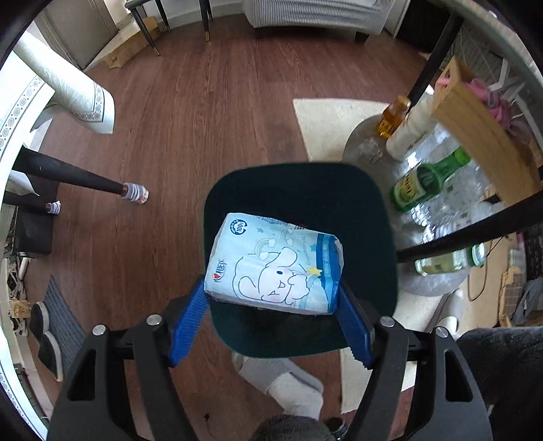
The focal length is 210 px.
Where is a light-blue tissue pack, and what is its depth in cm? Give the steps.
Position in the image: (264, 262)
Edges: (211, 253), (340, 276)
Span in pixels = sqrt((340 - 211)**2 + (276 - 253)**2) = 131 px
Physical span ~ 7.4 cm
Distance = focal length * physical span / span in pixels = 210 * 7.4 / 131 = 11.9 cm
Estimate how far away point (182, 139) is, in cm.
58.4
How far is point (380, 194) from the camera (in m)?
0.23
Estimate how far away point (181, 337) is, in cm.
6.8
